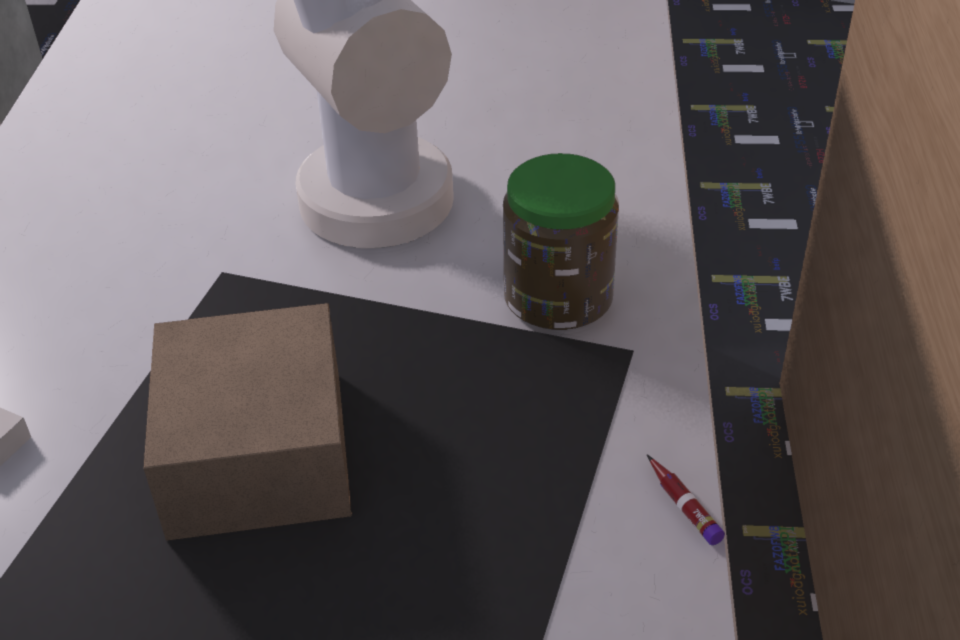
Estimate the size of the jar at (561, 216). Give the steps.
True size ≈ 13.8 cm
Opposite edges: (561, 153), (561, 329)
Apparent size = 329 - 153 = 176 px
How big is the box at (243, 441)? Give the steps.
True size ≈ 15.6 cm
Opposite edges: (229, 315), (253, 528)
Apparent size = √((253 - 229)² + (528 - 315)²) = 214 px
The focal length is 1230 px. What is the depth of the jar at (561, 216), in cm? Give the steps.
Distance from the camera = focal length × true size / apparent size = 1230 × 13.8 / 176 = 96.4 cm
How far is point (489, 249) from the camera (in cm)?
106.4
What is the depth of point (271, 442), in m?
0.797
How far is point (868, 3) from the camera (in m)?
1.432
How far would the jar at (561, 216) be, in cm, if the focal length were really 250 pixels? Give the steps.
Distance from the camera = focal length × true size / apparent size = 250 × 13.8 / 176 = 19.6 cm
